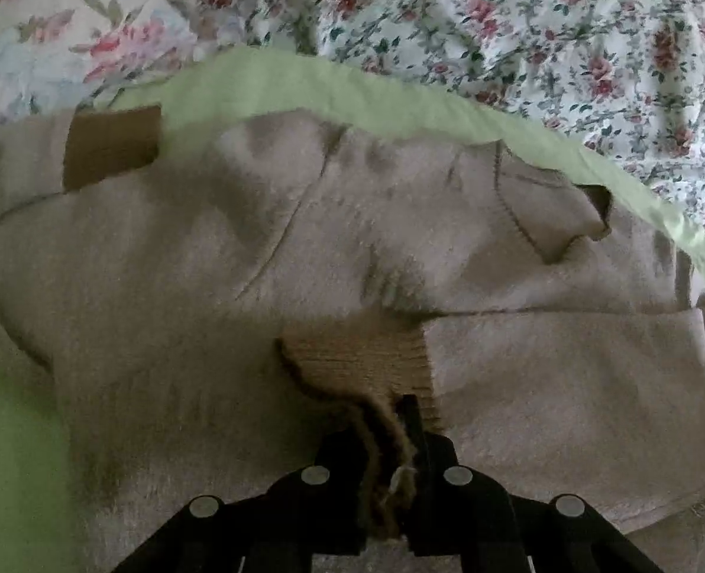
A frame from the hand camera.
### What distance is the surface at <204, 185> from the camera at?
~16.7 cm

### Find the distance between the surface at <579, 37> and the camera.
~26.0 cm

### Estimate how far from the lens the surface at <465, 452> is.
~12.6 cm

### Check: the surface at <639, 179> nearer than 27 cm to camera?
No

